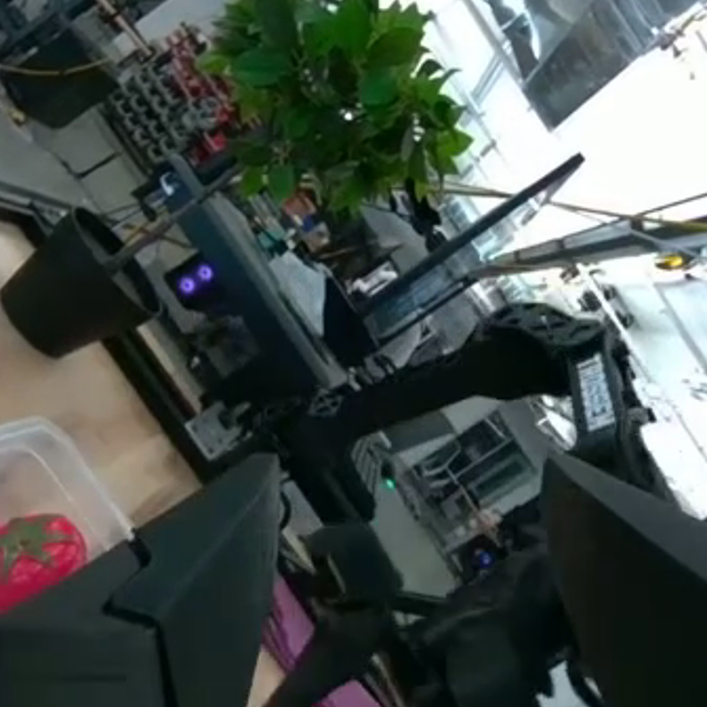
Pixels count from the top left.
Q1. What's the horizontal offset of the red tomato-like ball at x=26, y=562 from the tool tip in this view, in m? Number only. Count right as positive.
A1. -0.184

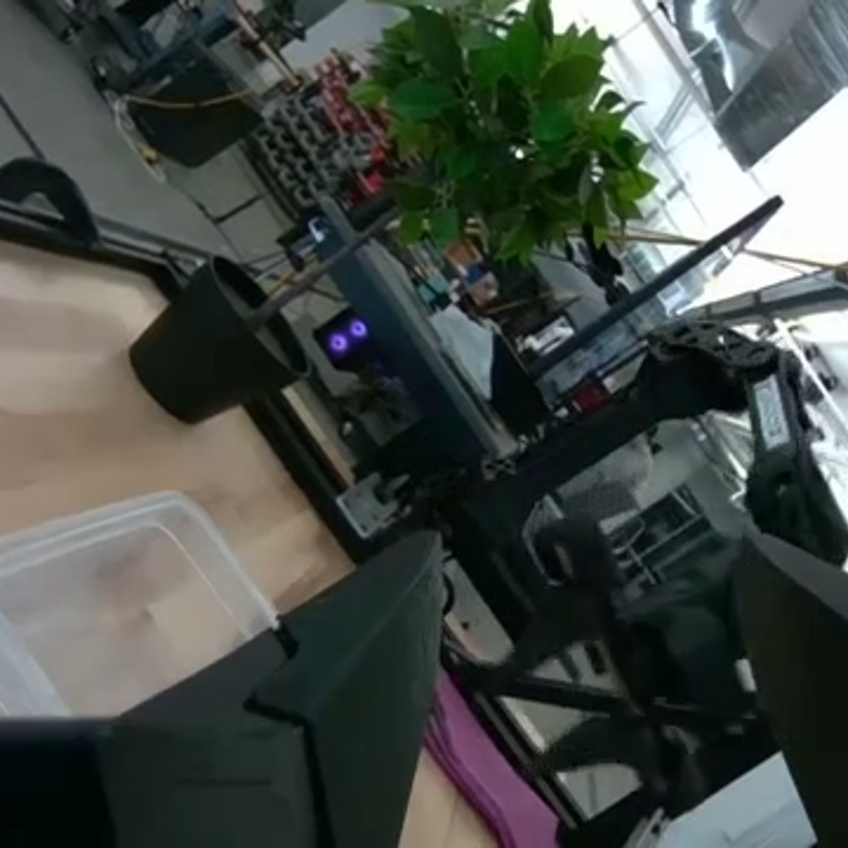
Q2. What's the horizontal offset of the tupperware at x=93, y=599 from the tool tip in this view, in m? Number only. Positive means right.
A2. -0.214

